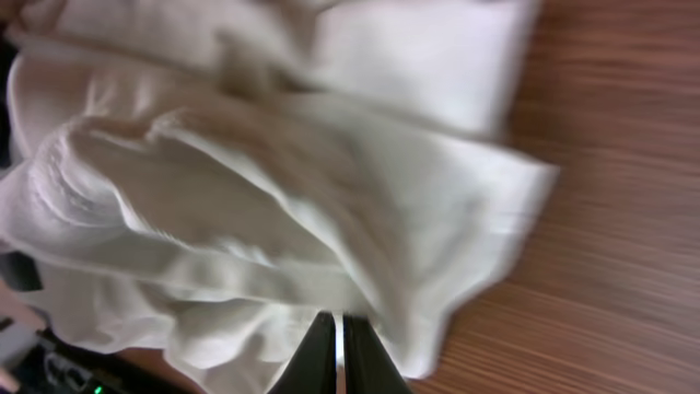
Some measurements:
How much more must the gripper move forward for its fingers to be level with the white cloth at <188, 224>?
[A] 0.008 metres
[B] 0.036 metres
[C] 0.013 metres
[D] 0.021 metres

B

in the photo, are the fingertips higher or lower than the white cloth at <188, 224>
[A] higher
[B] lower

B

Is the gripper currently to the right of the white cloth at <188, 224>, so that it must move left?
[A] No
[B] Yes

B

